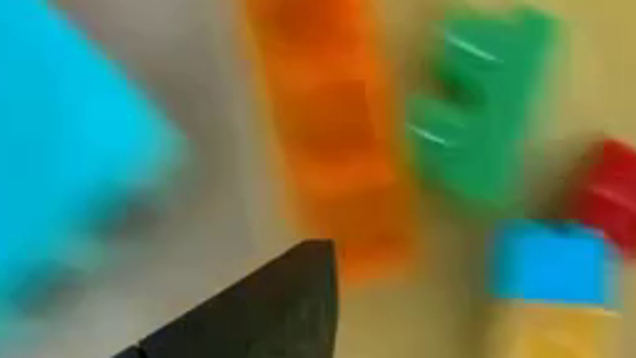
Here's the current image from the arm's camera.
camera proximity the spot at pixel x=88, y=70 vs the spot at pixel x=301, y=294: spot at pixel x=301, y=294
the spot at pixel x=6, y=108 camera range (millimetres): 189
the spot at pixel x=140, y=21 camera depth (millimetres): 274
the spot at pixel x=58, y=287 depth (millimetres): 262
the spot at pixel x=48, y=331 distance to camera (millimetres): 260
